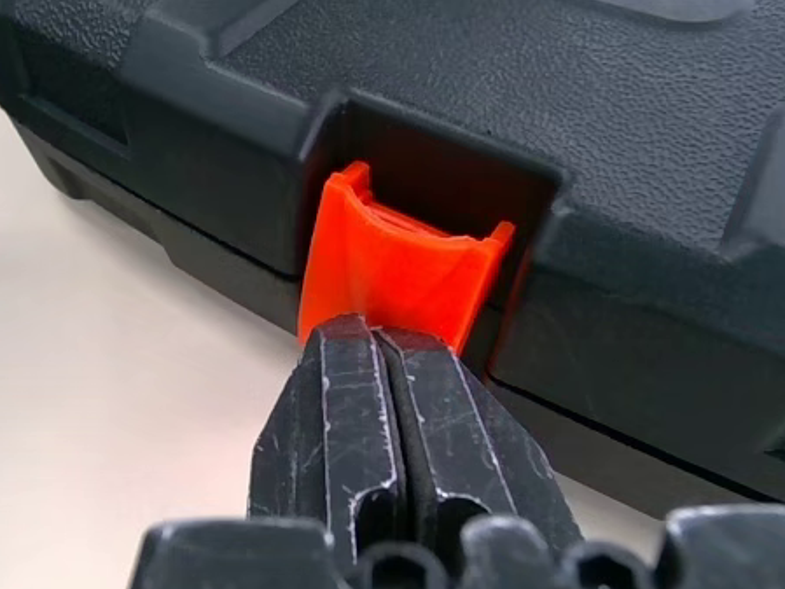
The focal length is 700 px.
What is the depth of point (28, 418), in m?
0.148
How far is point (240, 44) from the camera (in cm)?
11.0
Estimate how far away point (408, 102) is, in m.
0.100
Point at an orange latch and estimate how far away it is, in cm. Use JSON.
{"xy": [404, 259], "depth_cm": 9.2}
